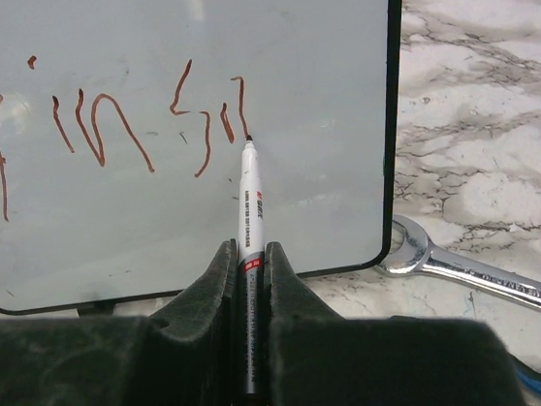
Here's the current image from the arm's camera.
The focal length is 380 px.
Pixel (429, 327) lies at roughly 3.3 cm from the camera.
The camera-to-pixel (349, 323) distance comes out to 3.4 cm.
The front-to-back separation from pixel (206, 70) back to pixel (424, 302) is 9.6 cm.
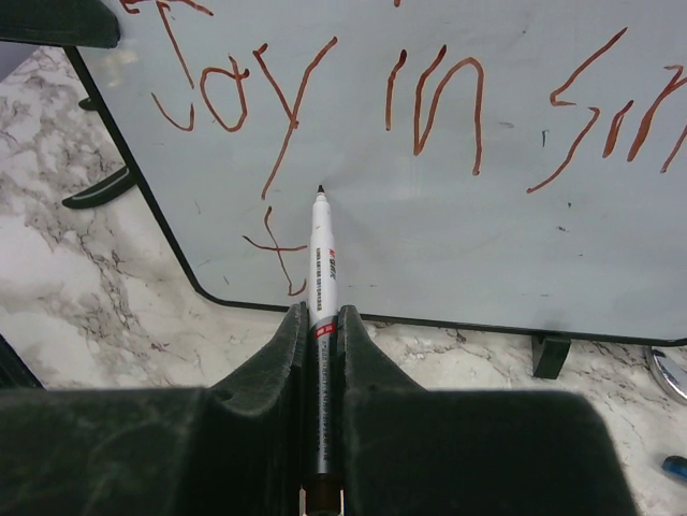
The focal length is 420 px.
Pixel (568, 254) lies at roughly 19.2 cm from the camera.
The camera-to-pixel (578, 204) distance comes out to 17.3 cm.
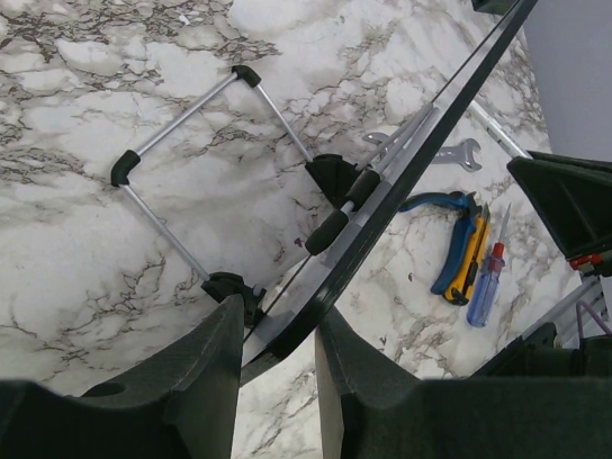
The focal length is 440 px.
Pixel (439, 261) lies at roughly 50.4 cm from the camera.
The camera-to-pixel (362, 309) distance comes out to 41.4 cm.
